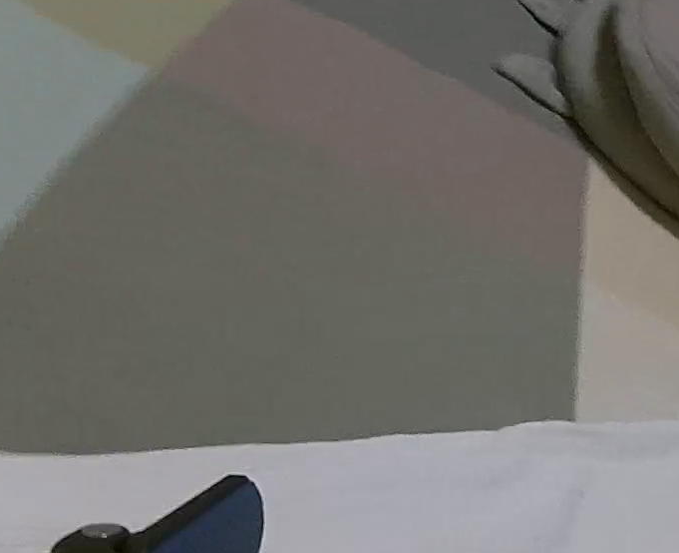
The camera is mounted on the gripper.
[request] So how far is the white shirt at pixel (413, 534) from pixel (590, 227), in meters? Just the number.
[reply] 0.228
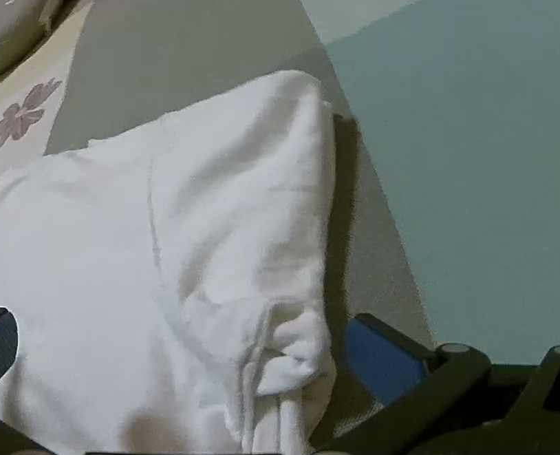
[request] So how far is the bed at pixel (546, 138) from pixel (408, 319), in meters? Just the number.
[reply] 0.099
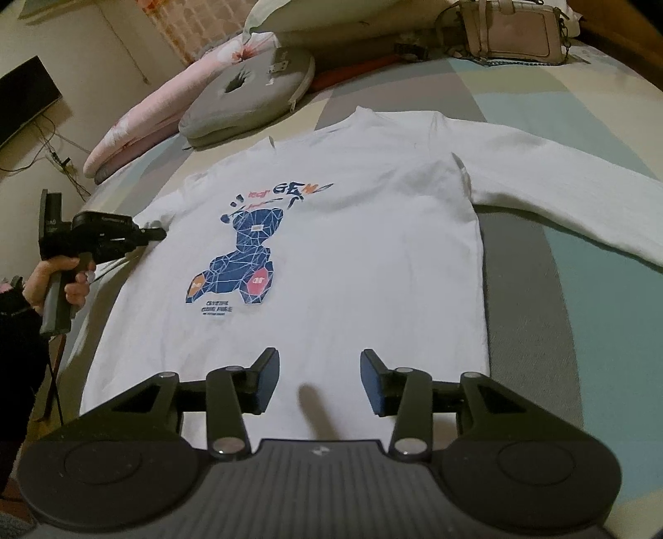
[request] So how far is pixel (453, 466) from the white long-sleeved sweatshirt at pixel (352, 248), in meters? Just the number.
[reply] 0.204
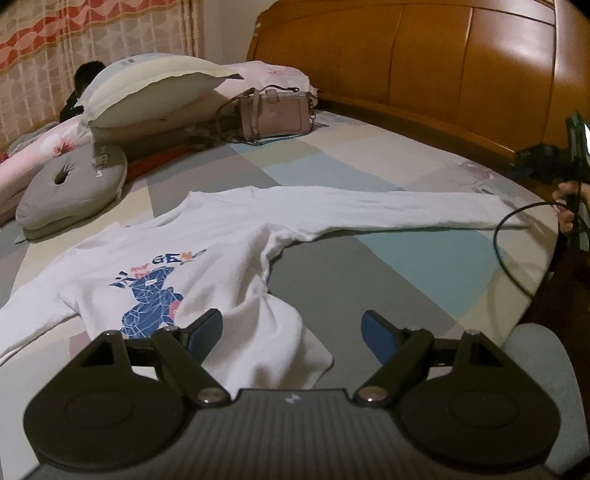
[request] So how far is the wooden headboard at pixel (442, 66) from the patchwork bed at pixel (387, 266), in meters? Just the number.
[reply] 0.657
